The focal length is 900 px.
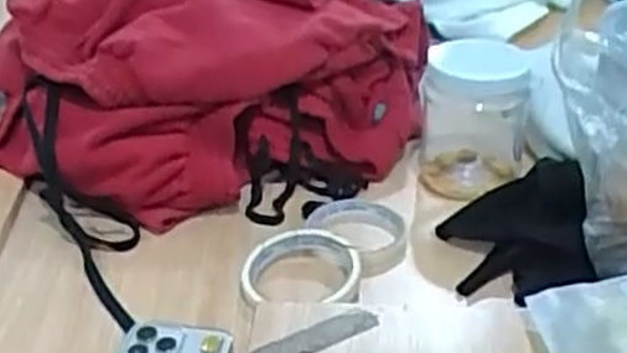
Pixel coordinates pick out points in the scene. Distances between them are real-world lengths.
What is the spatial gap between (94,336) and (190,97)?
24.7cm

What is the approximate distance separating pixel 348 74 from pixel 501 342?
0.352m

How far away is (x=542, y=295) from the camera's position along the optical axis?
60.8cm

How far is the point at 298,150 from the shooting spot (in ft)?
2.721

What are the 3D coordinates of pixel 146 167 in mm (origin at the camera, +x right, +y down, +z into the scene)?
(-143, -7, 782)

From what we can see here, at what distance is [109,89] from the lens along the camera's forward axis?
794 mm

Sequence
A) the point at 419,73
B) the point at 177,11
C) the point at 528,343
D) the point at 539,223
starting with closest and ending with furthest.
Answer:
1. the point at 528,343
2. the point at 539,223
3. the point at 177,11
4. the point at 419,73

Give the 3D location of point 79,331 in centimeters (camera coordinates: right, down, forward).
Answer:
(-17.5, 11.7, 67.1)

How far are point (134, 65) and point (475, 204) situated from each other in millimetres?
328

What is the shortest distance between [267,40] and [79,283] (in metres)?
0.275

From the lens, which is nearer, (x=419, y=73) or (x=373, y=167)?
(x=373, y=167)

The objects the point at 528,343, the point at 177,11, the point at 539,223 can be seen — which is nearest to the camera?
the point at 528,343

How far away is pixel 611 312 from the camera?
563mm

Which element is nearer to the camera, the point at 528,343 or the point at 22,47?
the point at 528,343

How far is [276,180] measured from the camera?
0.850 metres

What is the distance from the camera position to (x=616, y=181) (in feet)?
2.104

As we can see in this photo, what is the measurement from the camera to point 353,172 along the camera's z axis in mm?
852

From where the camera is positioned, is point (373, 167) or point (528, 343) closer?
point (528, 343)

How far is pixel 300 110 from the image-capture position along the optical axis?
845mm

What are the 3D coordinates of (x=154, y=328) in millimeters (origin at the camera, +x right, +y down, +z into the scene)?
(-116, 111, 648)

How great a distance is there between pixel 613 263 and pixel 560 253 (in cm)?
4.2

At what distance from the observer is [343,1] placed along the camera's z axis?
0.886 metres

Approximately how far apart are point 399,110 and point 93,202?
291 mm
